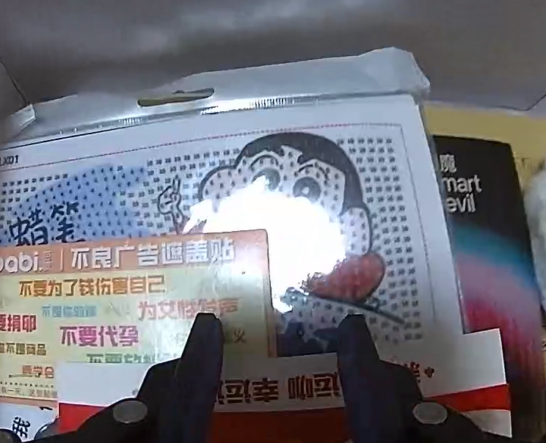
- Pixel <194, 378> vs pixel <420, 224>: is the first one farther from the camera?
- No.
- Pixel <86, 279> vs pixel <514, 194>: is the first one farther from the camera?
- No.
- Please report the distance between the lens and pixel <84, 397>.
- About 4.7 inches.
